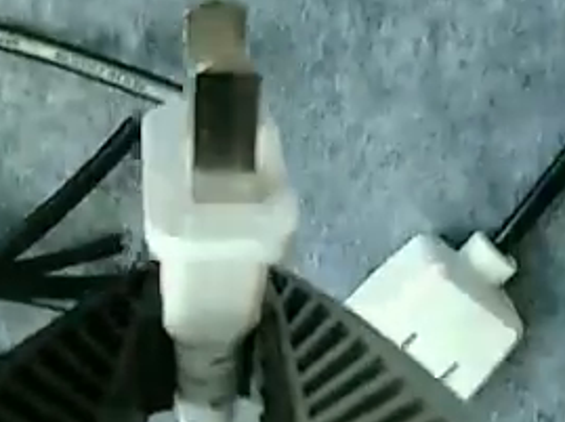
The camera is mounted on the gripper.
<question>Is the metal prongs at (223,87) out past 20 centimetres from the camera? Reply YES or NO.</question>
<answer>NO</answer>
<question>Is pixel (280,114) out past 50 centimetres from the camera? Reply YES or NO.</question>
<answer>NO</answer>
<question>Is the white two-prong plug at (217,211) out past 6 centimetres from the camera? Reply YES or NO.</question>
<answer>YES</answer>
